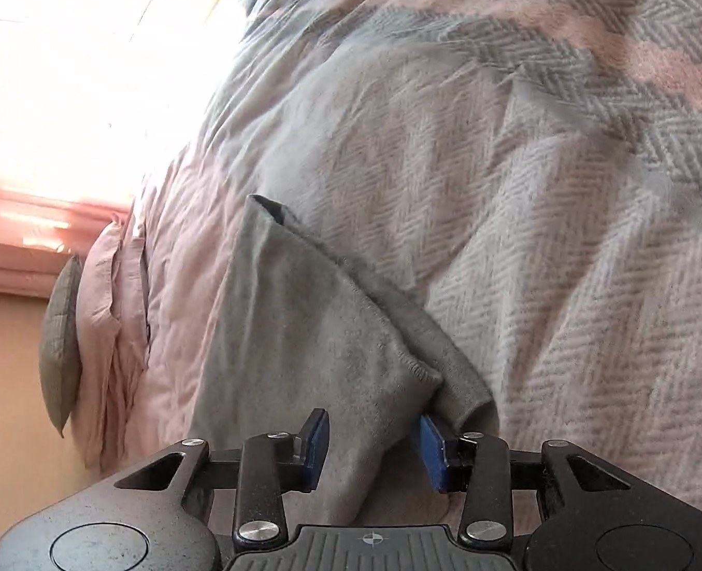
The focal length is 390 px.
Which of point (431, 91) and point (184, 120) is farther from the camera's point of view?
point (184, 120)

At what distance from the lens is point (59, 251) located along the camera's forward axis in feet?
5.08

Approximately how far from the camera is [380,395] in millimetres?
145

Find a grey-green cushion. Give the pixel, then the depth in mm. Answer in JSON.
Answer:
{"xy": [60, 350], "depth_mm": 776}

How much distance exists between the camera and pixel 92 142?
1417 mm

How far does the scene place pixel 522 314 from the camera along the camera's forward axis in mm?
132

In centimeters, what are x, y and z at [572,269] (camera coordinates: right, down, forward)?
(7.8, -0.7, 12.1)

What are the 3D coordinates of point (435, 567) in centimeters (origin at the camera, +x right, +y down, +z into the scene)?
(1.2, 4.1, 4.5)

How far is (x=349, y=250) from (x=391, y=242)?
31 mm

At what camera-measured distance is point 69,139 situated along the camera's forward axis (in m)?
1.34

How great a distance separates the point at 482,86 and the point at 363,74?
0.11m

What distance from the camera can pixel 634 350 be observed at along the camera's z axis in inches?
3.85

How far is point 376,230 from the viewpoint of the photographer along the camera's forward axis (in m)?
0.20

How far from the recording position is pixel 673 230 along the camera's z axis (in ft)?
0.31

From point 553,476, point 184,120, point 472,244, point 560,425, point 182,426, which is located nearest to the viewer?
point 553,476

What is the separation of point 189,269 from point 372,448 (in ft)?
1.54

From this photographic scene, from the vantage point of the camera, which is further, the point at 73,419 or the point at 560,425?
the point at 73,419

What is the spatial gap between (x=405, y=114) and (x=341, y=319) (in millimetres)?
117
